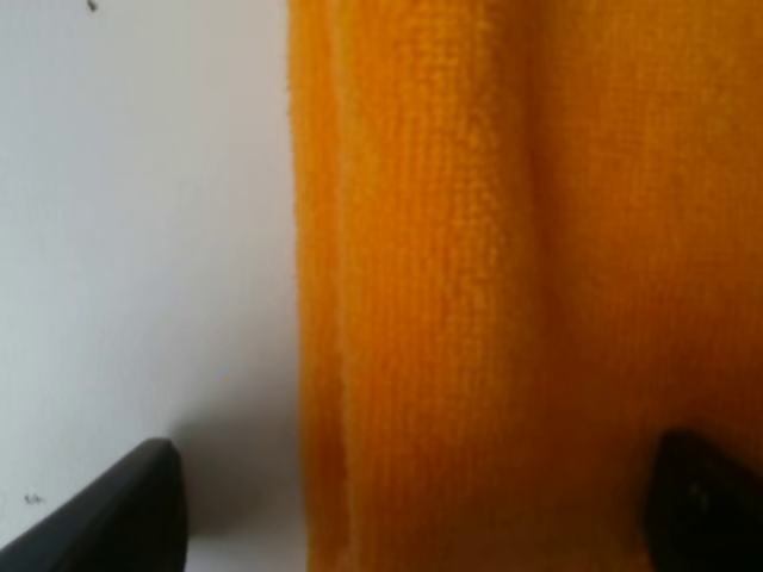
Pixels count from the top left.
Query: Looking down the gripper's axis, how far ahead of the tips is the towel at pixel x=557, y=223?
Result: 0.2in
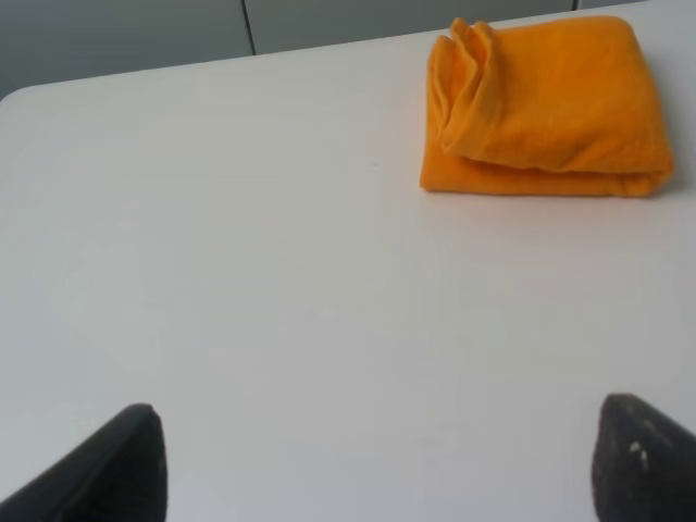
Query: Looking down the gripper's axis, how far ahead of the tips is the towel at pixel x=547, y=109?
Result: 14.7in
